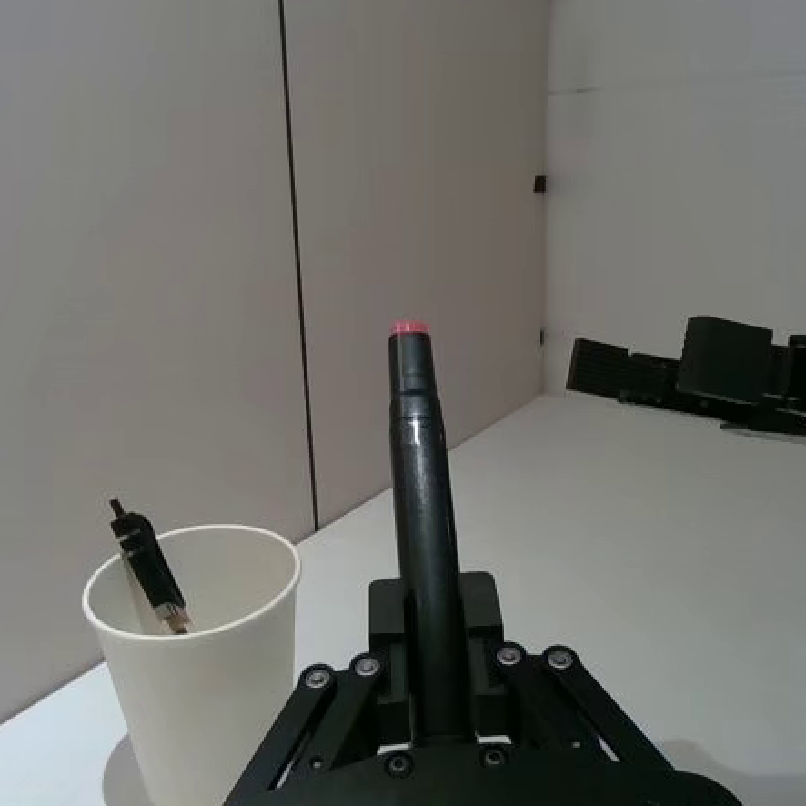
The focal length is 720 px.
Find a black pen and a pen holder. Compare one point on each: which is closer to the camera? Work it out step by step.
Black pen: pixel (133, 530), depth ≈ 31.6 cm
Pen holder: pixel (202, 694), depth ≈ 27.4 cm
Compare the depths: 27.4 < 31.6
Closer to the camera: pen holder
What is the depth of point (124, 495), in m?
0.421
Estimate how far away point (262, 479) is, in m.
0.513
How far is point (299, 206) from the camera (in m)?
0.504
